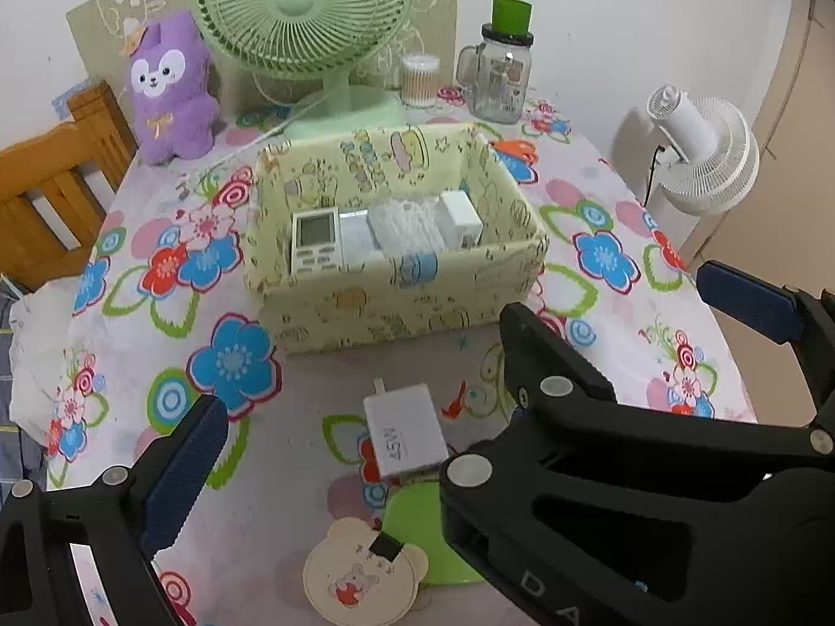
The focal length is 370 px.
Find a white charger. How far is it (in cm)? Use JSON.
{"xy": [405, 436], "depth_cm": 22.8}
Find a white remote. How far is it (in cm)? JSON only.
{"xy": [315, 239], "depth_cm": 32.5}
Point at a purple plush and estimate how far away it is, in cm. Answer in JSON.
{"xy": [172, 91], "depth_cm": 39.3}
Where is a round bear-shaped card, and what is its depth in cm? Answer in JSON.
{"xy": [356, 581], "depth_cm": 18.4}
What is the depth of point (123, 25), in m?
0.351
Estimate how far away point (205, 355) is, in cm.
29.6
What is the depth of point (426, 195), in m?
0.355
